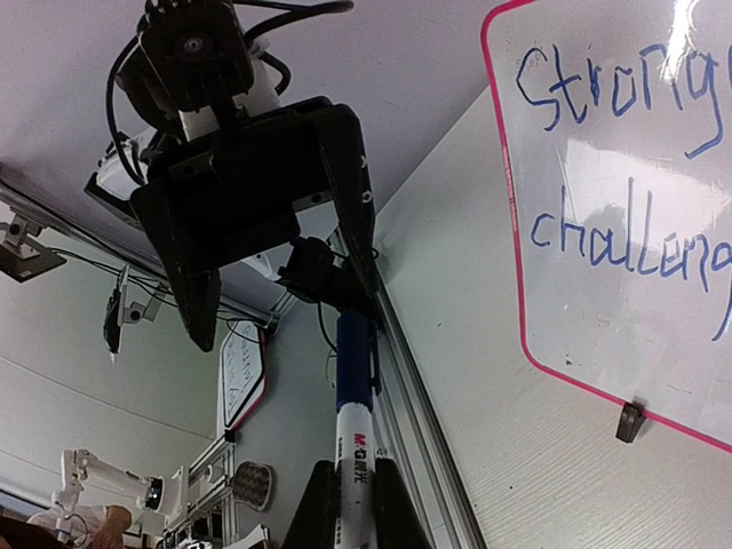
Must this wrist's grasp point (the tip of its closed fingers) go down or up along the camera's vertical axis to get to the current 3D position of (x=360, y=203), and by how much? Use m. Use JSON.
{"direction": "up", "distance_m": 0.080}

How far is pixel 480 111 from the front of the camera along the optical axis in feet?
2.060

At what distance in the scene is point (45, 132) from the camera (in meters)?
0.542

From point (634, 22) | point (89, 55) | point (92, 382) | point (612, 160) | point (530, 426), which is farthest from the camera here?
point (92, 382)

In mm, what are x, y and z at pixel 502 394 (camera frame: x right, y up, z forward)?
(153, -126, 384)

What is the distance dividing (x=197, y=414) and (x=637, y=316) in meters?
1.896

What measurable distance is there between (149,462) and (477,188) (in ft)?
7.197

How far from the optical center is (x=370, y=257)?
0.151 m

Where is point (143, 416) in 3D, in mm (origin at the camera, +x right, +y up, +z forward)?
(-1051, -697, 1652)

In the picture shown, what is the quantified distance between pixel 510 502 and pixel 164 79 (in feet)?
1.354

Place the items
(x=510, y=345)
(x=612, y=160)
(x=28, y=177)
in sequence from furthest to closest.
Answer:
(x=28, y=177) → (x=510, y=345) → (x=612, y=160)

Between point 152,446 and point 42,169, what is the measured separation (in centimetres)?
169.4

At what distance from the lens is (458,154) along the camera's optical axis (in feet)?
2.076

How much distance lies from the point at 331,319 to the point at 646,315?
1.836 ft

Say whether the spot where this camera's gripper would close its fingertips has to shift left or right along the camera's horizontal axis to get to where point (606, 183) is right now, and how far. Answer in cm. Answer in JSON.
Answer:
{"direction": "right", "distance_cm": 15.6}

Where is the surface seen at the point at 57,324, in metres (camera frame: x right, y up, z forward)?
(-1.255, -0.207, 1.311)

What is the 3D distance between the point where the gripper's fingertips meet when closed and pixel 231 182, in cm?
14.7

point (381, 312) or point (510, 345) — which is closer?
point (510, 345)

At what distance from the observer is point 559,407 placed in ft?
1.061

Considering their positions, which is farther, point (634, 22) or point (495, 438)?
point (495, 438)

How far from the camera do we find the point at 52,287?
1.231 m

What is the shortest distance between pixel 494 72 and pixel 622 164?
0.116 m

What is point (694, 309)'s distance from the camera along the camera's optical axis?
18.0 centimetres

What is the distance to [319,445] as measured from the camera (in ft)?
1.882

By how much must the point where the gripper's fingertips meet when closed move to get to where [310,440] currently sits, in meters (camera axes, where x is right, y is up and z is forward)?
(-0.079, -0.219, 0.506)

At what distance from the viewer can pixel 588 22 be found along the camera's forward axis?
17.4 cm

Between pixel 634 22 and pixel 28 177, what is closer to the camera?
pixel 634 22
